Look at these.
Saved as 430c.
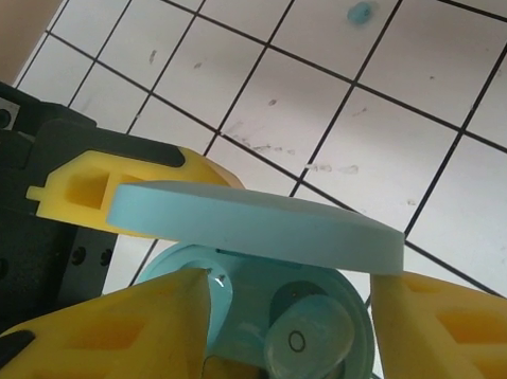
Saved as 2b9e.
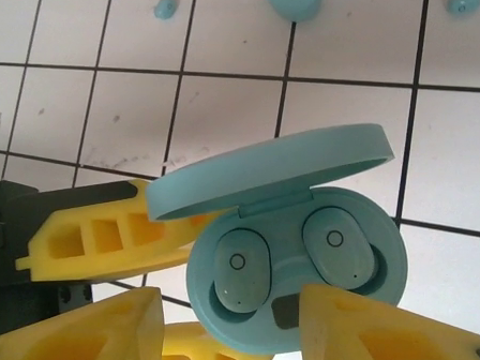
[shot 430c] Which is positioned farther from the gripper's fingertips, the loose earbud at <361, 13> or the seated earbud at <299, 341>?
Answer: The loose earbud
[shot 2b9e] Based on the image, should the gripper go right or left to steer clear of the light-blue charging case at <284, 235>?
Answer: Left
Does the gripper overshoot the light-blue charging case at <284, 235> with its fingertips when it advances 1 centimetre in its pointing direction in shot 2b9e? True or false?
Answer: False
